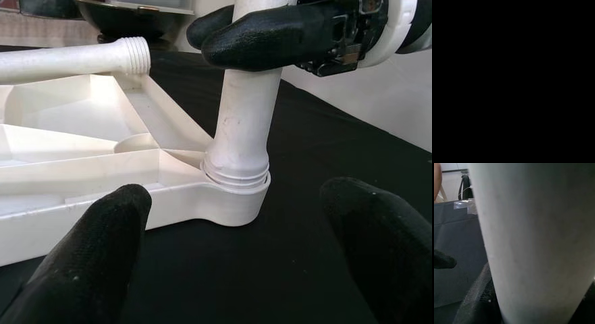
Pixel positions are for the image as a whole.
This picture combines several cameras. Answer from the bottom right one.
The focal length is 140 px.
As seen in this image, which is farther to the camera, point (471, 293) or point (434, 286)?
point (434, 286)

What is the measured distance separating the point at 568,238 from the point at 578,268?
0.015m

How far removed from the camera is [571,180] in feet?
0.123

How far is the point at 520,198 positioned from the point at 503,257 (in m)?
0.024

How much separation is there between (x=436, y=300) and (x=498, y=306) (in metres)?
0.276

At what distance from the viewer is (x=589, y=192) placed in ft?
0.126

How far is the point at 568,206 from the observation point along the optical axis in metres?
0.040

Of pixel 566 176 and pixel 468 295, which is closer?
pixel 566 176

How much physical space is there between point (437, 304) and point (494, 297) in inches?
10.68

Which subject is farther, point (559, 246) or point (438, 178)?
point (438, 178)

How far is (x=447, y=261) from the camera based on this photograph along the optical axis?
15.8cm

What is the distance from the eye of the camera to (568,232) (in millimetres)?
44

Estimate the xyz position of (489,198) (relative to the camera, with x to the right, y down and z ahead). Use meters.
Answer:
(-0.008, -0.015, 0.045)

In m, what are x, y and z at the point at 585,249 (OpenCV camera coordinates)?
(0.025, 0.002, 0.048)

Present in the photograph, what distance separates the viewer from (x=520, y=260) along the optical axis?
2.05 inches

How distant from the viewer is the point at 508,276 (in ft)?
0.189

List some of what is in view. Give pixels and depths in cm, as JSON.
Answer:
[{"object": "leg", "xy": [544, 230], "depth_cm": 4.5}]

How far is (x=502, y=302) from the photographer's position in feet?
0.197
